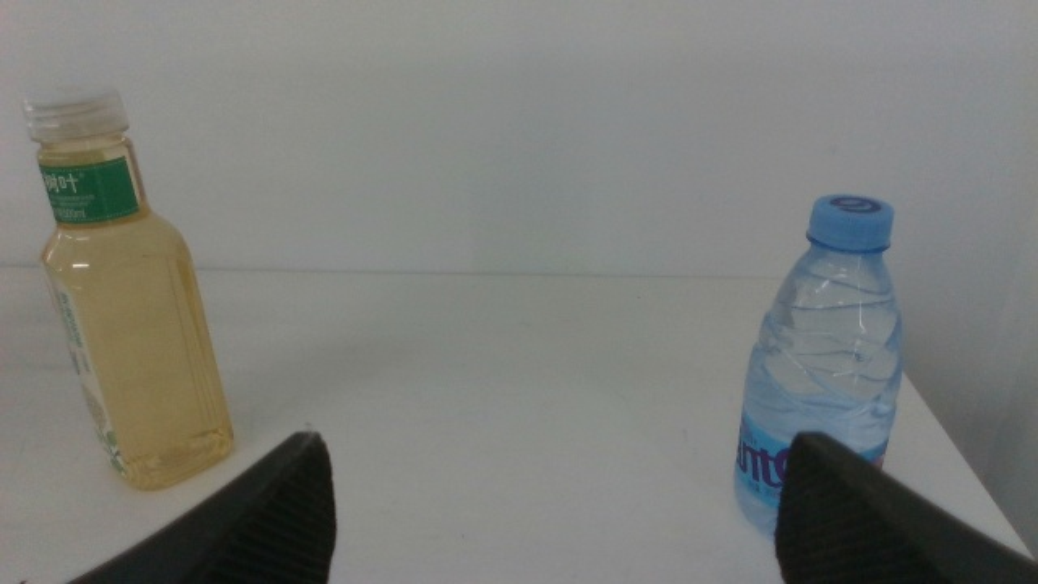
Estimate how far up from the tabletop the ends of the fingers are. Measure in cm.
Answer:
18.1
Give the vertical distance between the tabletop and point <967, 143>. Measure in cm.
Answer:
12.2
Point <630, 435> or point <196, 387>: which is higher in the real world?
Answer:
point <196, 387>
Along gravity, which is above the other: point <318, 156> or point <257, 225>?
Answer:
point <318, 156>
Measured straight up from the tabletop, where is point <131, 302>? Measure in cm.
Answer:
10.6
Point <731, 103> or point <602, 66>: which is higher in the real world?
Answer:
point <602, 66>
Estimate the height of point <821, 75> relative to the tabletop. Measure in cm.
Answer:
17.2
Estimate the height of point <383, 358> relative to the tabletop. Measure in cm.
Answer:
0.0
